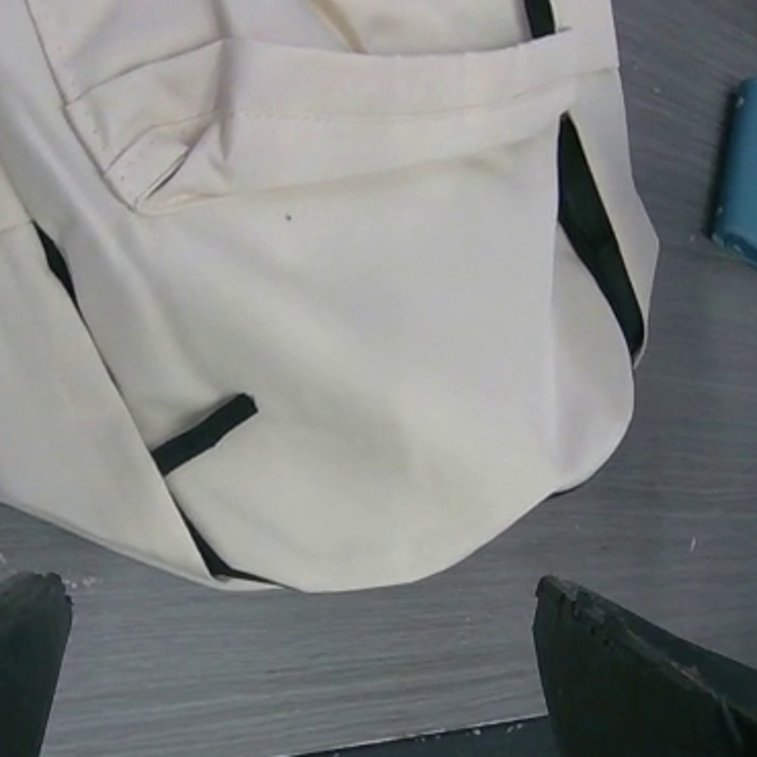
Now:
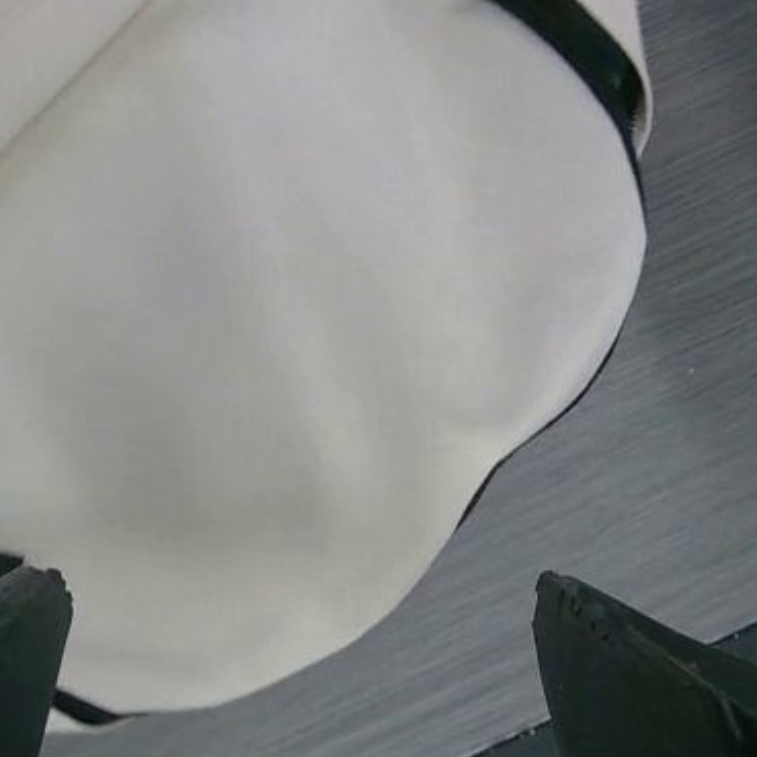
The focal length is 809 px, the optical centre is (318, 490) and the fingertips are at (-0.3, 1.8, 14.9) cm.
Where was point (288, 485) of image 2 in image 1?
[432, 450]
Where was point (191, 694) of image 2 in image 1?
[298, 573]
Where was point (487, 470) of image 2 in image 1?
[549, 493]
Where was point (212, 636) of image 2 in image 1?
[331, 535]
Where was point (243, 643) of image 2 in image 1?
[349, 549]
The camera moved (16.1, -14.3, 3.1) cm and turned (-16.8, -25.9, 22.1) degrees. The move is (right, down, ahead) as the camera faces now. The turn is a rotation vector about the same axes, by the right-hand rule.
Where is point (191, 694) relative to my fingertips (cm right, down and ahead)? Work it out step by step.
In image 1: (298, 573)
Lens distortion: small
With the camera's turn undone = (298, 573) rotated by (16.8, 25.9, -22.1) degrees = (670, 256)
Disparity in x = 670 - 191 = 479 px
Pixels from centre = 670 - 318 = 352 px
Depth = (focal length · move right - pixels from centre · move ahead) / disparity = (809 · 16.1 - 352 · 3.1) / 479 = (13024.9 - 1091.2) / 479 = 11933.7 / 479 = 24.9 cm
Right of the camera = (x - centre x) · depth / focal length = (191 - 318) · 24.9 / 809 = -3.9 cm
Down from the camera = (y - centre y) · depth / focal length = (694 - 490) · 24.9 / 809 = 6.3 cm
Offset = (right, down, depth) - fingertips = (-3.9, 6.3, 24.9) - (-0.3, 1.8, 14.9) = (-3.6, 4.5, 10.0) cm
Between the fingers? no
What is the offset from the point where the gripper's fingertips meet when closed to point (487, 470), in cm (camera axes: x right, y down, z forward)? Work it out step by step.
In image 1: (549, 493)
Lens distortion: small
With the camera's turn undone = (549, 493) rotated by (16.8, 25.9, -22.1) degrees = (991, 3)
Disparity in x = 991 - 487 = 504 px
Pixels from centre = 991 - 318 = 673 px
Depth = (focal length · move right - pixels from centre · move ahead) / disparity = (809 · 16.1 - 673 · 3.1) / 504 = (13024.9 - 2086.3) / 504 = 10938.6 / 504 = 21.7 cm
Right of the camera = (x - centre x) · depth / focal length = (487 - 318) · 21.7 / 809 = 4.5 cm
Down from the camera = (y - centre y) · depth / focal length = (470 - 490) · 21.7 / 809 = -0.5 cm
Offset = (right, down, depth) - fingertips = (4.5, -0.5, 21.7) - (-0.3, 1.8, 14.9) = (4.8, -2.3, 6.8) cm
Between the fingers? no
